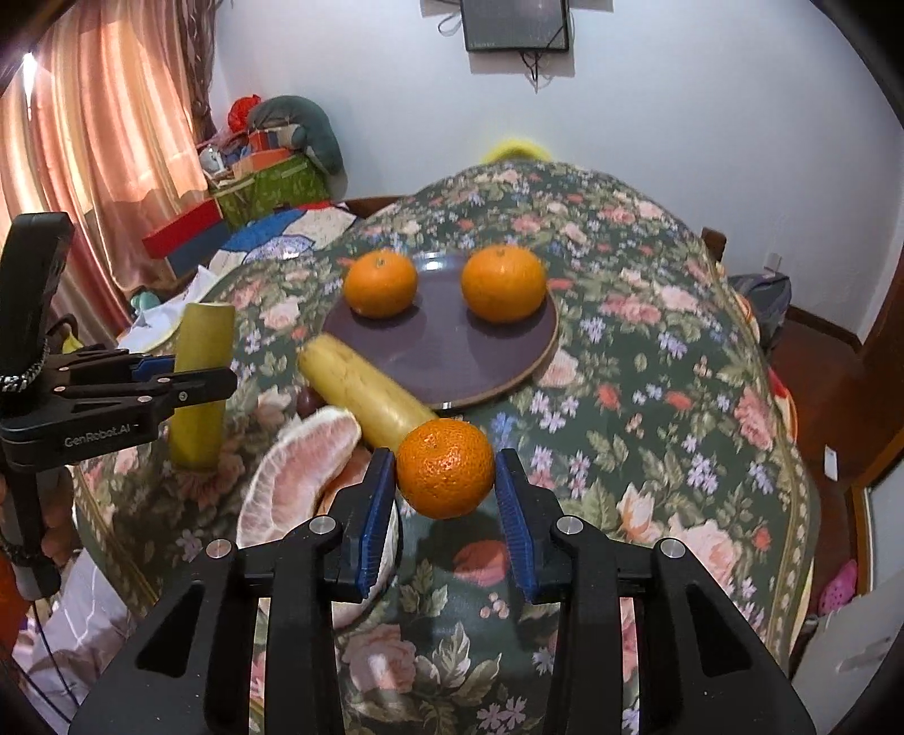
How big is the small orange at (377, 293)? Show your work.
True size: about 6.2 cm
Edge pixels: (368, 317), (394, 251)
Size in the image = sqrt((394 - 368)^2 + (317 - 251)^2) = 71 px
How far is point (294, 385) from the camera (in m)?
0.256
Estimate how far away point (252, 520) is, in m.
0.146
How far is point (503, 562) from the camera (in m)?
0.152
